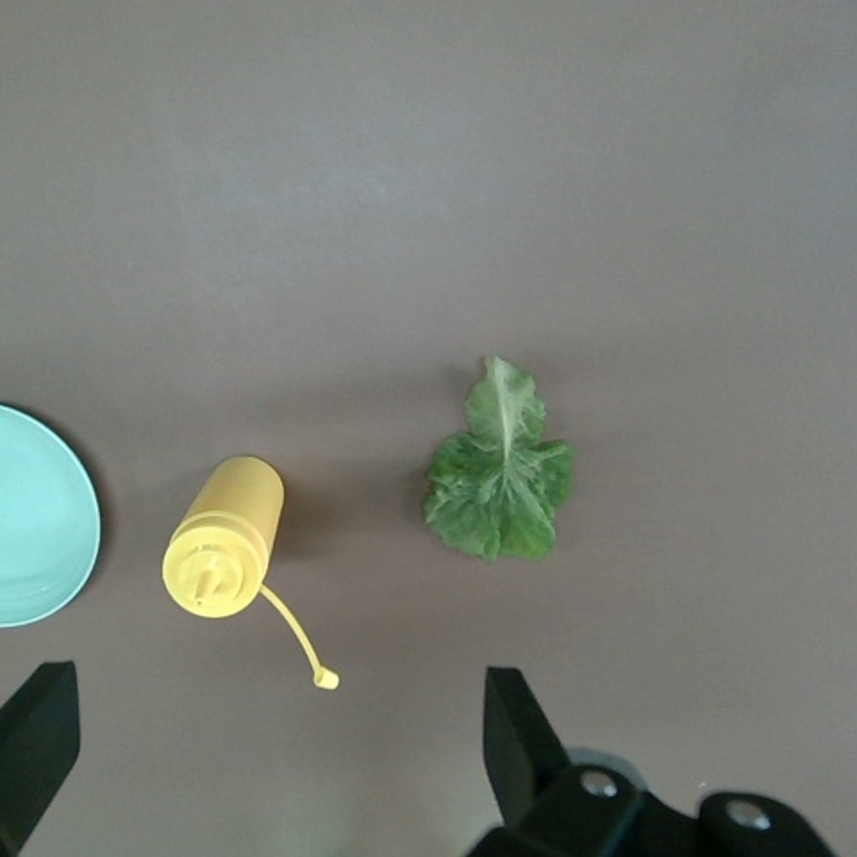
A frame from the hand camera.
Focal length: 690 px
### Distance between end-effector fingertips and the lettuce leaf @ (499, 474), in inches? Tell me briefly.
Straight-line range from the fingertips to the lettuce leaf @ (499, 474): 16.4 inches.

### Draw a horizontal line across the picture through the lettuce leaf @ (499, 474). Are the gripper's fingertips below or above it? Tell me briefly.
In the picture, the gripper's fingertips are below the lettuce leaf @ (499, 474).

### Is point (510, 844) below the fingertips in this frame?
Yes.

